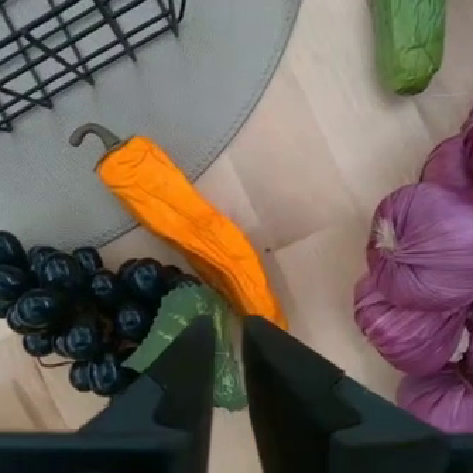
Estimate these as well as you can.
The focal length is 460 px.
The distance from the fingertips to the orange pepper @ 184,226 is 4.3 inches.
